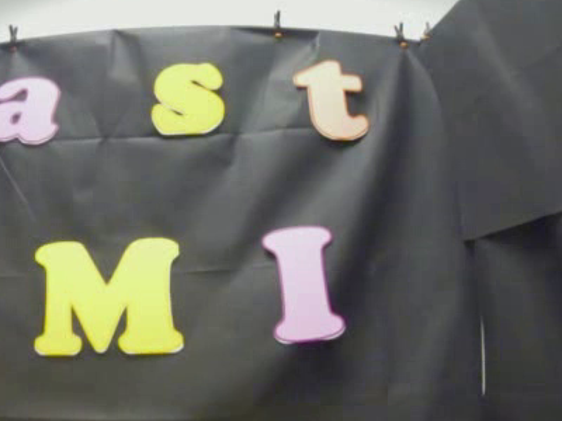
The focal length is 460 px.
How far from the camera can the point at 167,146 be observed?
1137mm

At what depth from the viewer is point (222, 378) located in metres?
0.946

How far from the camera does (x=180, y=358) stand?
953mm

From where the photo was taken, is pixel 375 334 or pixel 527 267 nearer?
pixel 527 267

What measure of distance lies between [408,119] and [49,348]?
1.170 m

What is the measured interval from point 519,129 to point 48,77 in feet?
4.077

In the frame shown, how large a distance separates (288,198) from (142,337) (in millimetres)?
519

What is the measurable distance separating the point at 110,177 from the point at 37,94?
377 mm

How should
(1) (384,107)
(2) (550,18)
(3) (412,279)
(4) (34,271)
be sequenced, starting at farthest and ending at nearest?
(1) (384,107) → (3) (412,279) → (4) (34,271) → (2) (550,18)

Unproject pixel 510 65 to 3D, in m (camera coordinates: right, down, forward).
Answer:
(0.560, -0.416, 0.949)

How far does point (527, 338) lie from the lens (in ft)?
2.810

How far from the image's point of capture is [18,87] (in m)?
1.096

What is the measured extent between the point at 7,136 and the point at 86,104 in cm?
23.9

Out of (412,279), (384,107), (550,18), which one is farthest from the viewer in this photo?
(384,107)

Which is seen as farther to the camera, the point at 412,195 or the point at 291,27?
the point at 291,27

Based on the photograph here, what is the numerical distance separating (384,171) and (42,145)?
90.0 centimetres

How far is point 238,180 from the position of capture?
1127 millimetres

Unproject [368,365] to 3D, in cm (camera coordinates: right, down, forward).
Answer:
(21.7, 41.0, 100.5)

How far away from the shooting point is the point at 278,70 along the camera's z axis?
1.283 metres

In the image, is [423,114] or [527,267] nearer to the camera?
[527,267]

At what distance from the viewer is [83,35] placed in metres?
1.214

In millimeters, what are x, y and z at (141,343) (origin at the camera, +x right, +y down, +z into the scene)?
(-317, 339, 954)

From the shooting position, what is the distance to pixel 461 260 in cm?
110.1
